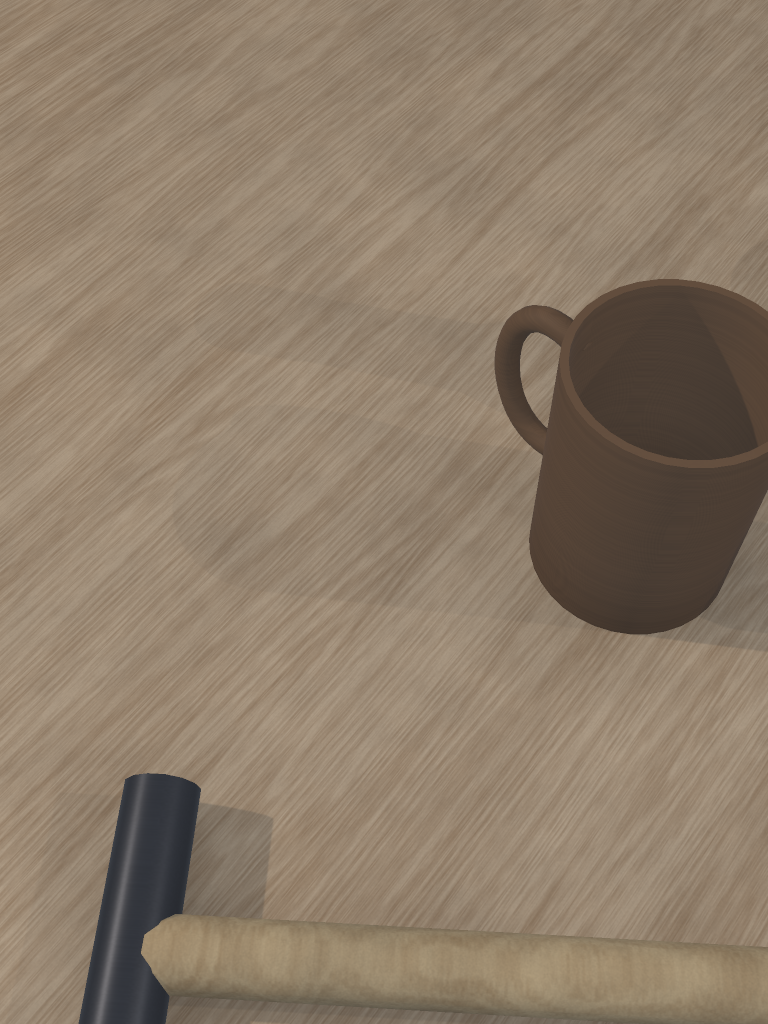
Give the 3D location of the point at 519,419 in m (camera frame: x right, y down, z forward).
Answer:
(0.055, -0.037, 0.451)

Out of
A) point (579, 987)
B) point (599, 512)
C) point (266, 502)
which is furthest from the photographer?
point (266, 502)

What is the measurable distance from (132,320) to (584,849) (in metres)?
0.315

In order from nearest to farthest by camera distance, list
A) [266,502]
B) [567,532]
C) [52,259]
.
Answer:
[567,532] < [266,502] < [52,259]

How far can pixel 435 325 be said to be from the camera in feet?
1.723

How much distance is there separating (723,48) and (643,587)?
1.269 ft

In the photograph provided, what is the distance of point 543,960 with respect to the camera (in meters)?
0.346

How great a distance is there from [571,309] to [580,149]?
11.6cm

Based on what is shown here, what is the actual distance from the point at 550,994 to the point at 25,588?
253mm

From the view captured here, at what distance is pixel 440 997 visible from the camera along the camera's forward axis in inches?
13.57

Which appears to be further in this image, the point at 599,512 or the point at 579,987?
the point at 599,512

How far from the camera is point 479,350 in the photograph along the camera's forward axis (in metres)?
0.516

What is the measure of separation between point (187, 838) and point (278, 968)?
0.179ft

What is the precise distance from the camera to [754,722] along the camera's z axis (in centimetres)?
41.4

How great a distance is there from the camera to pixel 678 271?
0.542m

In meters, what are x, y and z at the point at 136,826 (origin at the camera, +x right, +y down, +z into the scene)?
(-0.082, 0.104, 0.370)

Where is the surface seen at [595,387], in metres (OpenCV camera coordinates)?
(0.080, -0.047, 0.422)

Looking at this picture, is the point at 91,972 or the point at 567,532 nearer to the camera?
the point at 91,972

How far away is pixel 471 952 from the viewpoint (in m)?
0.347

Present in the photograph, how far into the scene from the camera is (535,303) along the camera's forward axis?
53.2cm

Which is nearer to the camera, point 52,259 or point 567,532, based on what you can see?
point 567,532

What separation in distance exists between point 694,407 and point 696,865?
0.169 metres

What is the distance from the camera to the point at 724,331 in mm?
393
